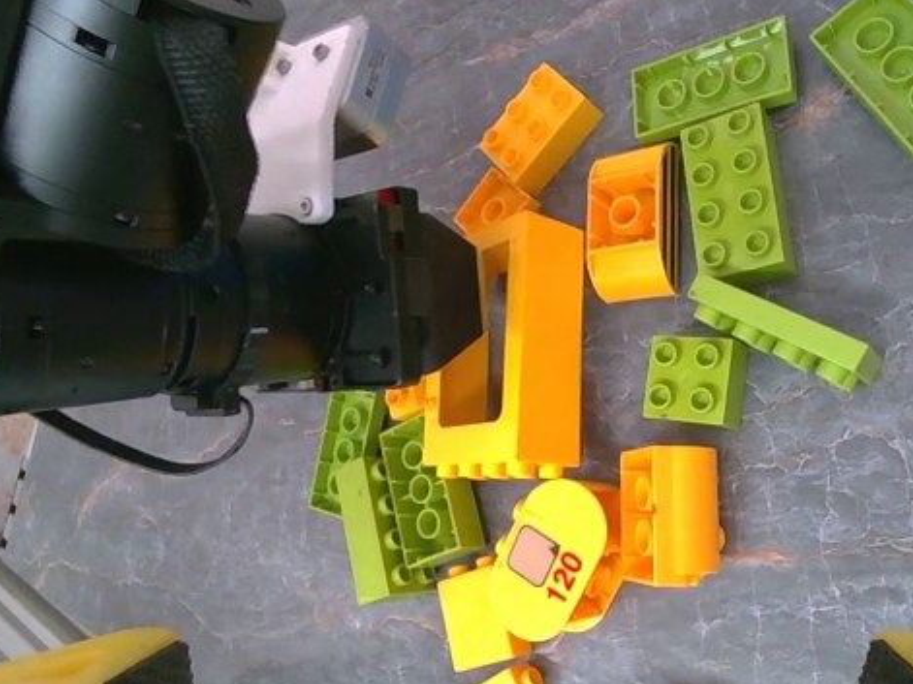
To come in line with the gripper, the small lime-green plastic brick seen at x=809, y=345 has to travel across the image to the left.
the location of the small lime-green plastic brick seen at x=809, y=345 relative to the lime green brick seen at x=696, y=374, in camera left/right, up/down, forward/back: 29 mm right, 9 mm up and 33 mm back
